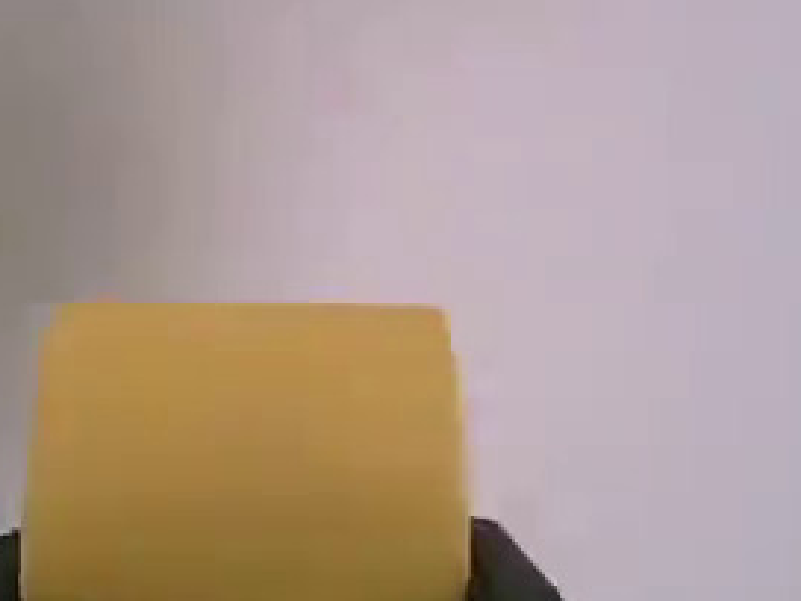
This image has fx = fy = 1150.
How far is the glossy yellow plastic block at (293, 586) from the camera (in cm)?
7.9
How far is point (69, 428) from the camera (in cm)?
8.1
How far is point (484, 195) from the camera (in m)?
0.186
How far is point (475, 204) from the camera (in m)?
0.186
